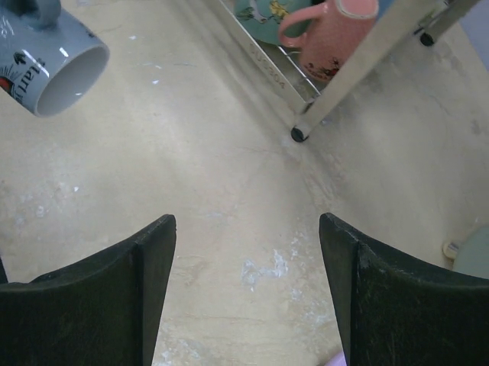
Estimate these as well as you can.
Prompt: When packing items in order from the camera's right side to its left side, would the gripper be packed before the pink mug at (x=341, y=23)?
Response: No

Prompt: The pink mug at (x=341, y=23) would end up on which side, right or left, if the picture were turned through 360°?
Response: Right

